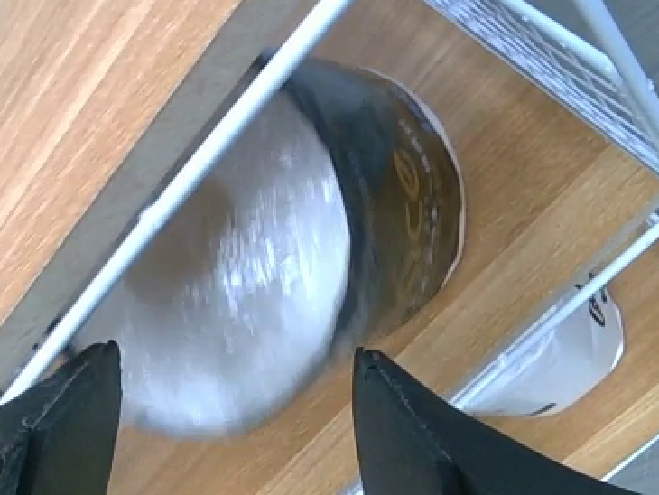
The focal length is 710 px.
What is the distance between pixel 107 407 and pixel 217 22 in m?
0.074

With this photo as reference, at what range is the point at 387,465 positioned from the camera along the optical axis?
0.110 meters

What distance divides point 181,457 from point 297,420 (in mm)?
66

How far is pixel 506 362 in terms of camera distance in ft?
0.777

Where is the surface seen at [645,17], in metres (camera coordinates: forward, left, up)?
(0.503, -0.208, 0.153)

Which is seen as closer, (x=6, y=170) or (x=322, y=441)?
(x=6, y=170)

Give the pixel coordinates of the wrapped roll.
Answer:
[262, 270]

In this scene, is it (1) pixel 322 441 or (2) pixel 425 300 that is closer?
(2) pixel 425 300

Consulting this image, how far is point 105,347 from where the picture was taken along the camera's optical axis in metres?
0.136

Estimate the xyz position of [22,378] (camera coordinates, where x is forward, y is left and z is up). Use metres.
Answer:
(0.126, 0.058, -0.025)

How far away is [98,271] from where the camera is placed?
12.0 cm

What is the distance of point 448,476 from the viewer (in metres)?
0.080

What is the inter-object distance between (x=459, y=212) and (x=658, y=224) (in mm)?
59

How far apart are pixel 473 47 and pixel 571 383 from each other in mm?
213

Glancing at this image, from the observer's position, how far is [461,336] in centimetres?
24.0

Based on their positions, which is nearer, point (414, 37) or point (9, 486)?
point (9, 486)

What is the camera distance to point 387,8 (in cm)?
29.2

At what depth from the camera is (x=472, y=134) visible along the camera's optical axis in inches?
10.15
